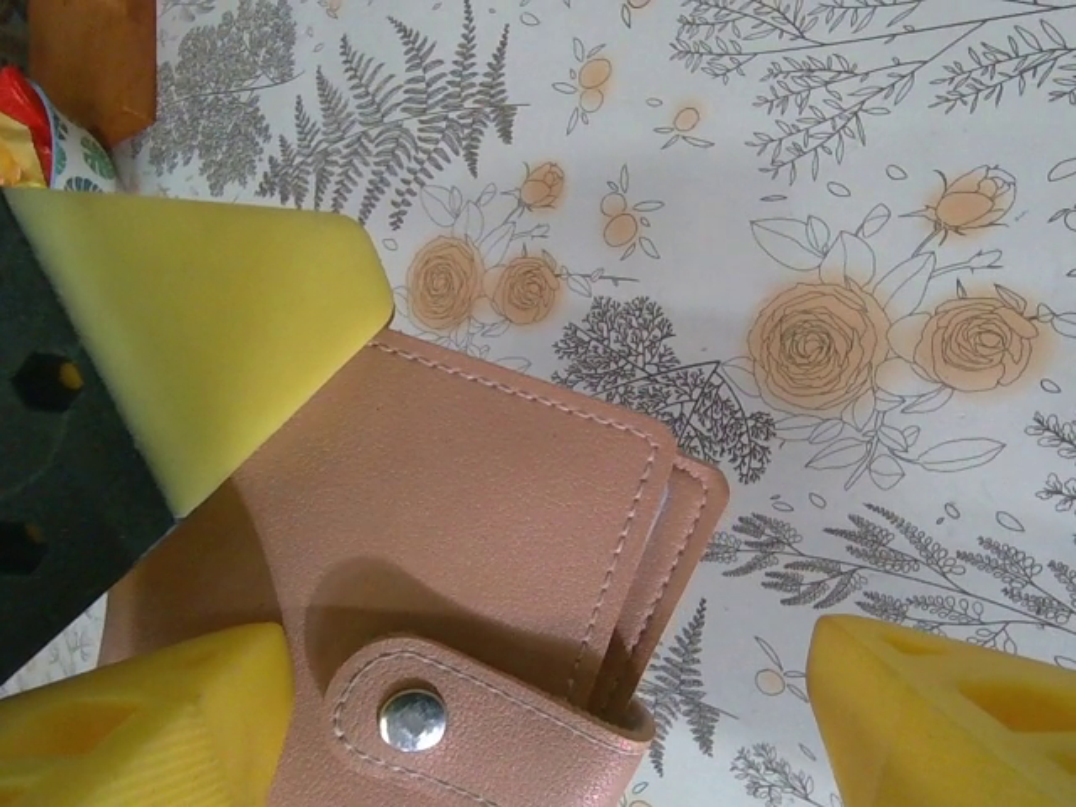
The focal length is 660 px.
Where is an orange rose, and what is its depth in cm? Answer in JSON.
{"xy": [816, 343], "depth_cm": 19.9}
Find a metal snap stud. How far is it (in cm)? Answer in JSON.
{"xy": [412, 722], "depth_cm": 9.1}
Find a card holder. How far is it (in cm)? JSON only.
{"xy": [473, 525], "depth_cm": 9.4}
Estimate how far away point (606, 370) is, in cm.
23.3
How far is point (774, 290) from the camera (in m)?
0.205
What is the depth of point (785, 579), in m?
0.200
